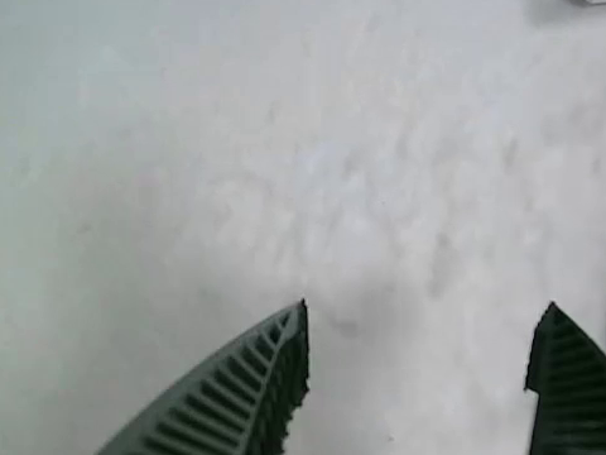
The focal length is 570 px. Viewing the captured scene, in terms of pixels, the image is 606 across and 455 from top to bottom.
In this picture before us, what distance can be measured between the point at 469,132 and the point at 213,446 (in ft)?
0.424

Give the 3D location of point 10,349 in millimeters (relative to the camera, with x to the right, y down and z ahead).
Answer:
(-88, 37, 180)

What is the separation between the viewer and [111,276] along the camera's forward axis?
183 mm

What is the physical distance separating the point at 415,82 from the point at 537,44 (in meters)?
0.042

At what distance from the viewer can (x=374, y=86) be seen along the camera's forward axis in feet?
0.625

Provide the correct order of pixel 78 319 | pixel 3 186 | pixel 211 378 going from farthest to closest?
pixel 3 186
pixel 78 319
pixel 211 378

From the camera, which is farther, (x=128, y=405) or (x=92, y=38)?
(x=92, y=38)

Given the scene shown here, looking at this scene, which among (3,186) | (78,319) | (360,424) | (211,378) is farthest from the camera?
(3,186)

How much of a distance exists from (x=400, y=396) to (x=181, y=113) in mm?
117

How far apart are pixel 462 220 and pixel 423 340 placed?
38 millimetres

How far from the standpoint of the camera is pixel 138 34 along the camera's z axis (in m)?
0.214

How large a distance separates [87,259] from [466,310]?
118mm

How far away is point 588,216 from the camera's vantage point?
16.5 centimetres

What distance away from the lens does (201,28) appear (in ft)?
0.690

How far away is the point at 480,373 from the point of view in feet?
0.512

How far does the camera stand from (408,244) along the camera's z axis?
171 mm

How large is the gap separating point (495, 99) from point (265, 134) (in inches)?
2.99

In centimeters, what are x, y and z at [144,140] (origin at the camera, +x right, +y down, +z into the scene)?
(-5.4, -3.0, 19.8)

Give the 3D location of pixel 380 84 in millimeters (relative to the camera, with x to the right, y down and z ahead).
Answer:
(26, -48, 190)

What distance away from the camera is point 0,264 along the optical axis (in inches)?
7.52

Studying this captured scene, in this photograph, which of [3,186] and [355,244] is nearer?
[355,244]

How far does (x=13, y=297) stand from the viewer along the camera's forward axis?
186 millimetres

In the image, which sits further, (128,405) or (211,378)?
(128,405)
